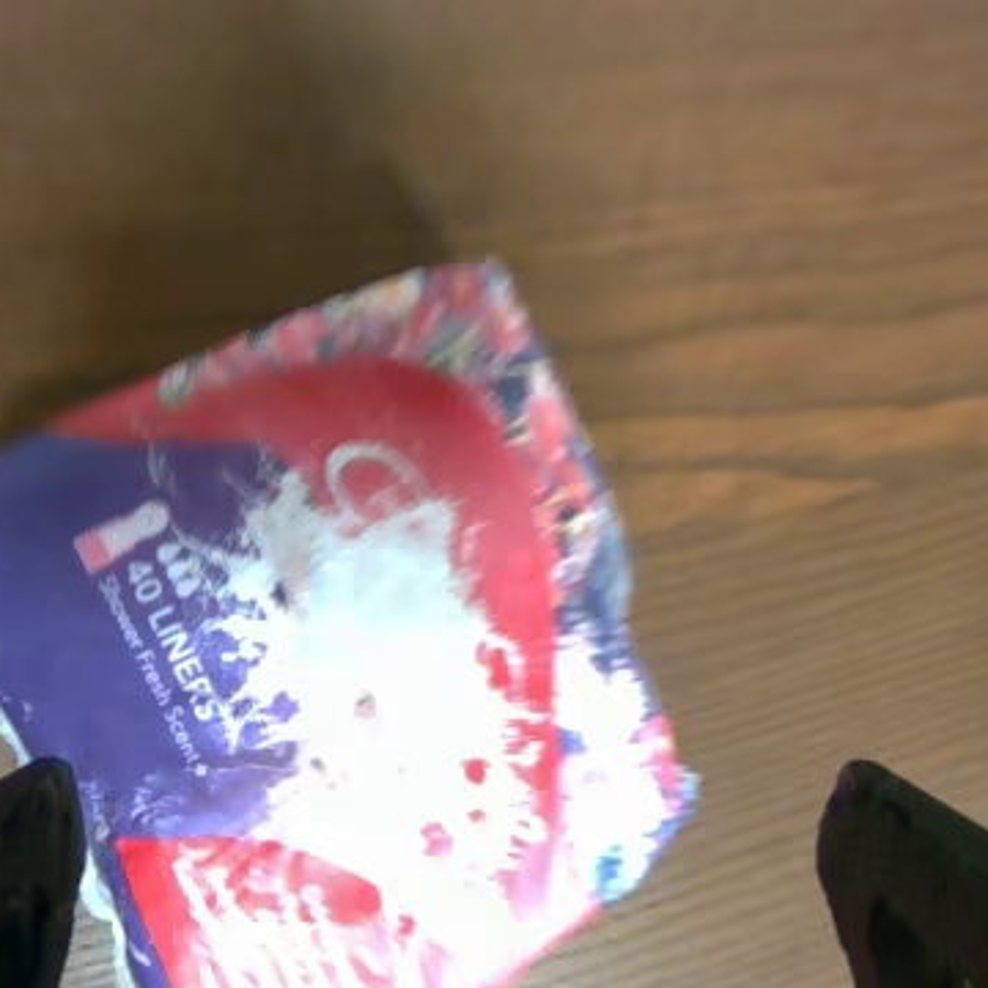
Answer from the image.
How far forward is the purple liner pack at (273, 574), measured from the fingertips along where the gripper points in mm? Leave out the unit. 60
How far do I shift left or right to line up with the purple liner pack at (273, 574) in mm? left by 29
